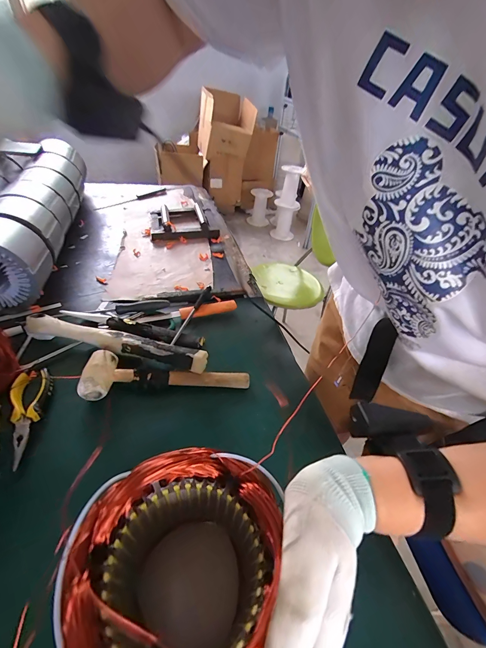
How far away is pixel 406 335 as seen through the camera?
0.898 feet

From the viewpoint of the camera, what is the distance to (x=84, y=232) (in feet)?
2.999

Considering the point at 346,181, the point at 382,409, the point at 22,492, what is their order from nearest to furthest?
the point at 346,181, the point at 382,409, the point at 22,492

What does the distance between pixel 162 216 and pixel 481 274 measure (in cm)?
95.9

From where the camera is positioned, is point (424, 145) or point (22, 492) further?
point (22, 492)

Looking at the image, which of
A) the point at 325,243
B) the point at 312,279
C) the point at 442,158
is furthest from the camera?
the point at 312,279

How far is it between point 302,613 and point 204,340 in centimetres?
42.8

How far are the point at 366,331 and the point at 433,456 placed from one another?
0.207 meters

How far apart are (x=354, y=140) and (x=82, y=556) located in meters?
0.325

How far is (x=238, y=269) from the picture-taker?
776 millimetres

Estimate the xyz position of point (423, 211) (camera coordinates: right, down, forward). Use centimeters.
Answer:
(11.6, -7.2, 18.6)

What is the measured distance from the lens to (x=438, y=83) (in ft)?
0.509

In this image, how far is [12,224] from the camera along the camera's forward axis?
0.573 meters

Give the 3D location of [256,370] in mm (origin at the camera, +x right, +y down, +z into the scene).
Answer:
(24, 81, 497)

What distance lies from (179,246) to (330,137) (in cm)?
69.4

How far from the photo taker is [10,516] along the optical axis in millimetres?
335

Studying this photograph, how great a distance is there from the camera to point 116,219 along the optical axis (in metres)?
1.011

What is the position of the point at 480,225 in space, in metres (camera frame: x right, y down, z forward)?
(0.137, -0.057, 0.167)

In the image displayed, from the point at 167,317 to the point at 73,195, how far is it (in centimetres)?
65.6

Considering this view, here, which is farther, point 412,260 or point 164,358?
point 164,358

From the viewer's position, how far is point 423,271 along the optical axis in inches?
7.86

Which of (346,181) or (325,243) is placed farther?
(325,243)

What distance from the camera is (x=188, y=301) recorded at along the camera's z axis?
2.115ft
